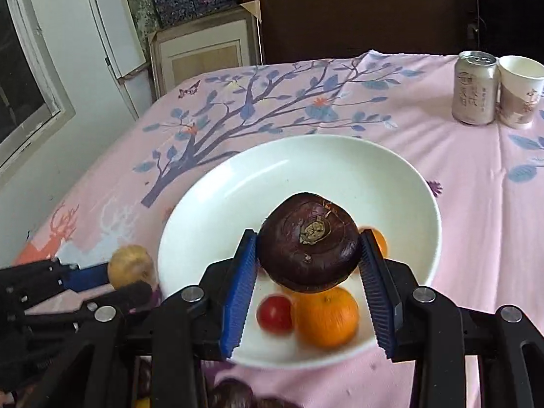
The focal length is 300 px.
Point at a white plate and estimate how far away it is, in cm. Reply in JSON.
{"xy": [379, 189], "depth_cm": 29.5}
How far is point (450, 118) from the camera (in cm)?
39.3
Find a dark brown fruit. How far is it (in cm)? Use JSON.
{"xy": [308, 248], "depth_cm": 11.0}
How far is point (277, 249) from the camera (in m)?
0.11
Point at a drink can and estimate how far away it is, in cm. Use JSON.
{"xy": [474, 98], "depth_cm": 34.2}
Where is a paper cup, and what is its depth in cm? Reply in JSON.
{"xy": [523, 76], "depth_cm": 28.7}
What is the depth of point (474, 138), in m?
0.35
